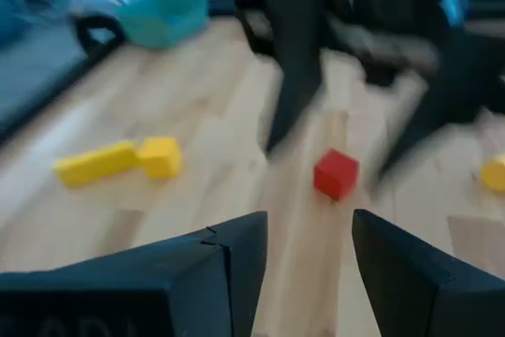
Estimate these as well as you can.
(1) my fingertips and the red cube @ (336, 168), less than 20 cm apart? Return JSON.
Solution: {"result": true}
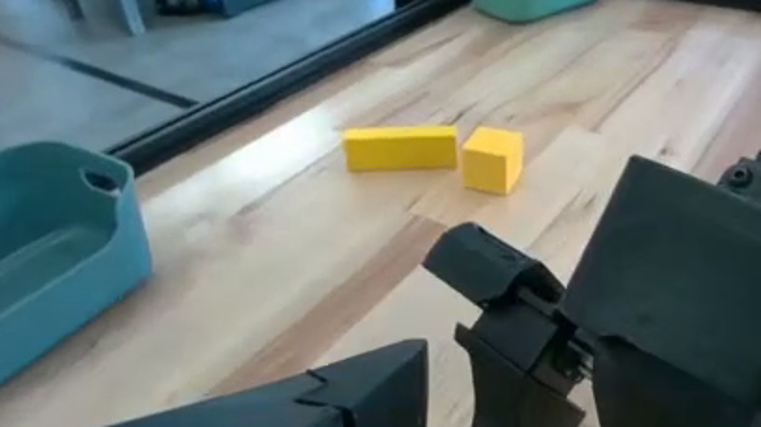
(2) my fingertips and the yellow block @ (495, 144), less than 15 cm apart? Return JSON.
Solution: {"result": false}
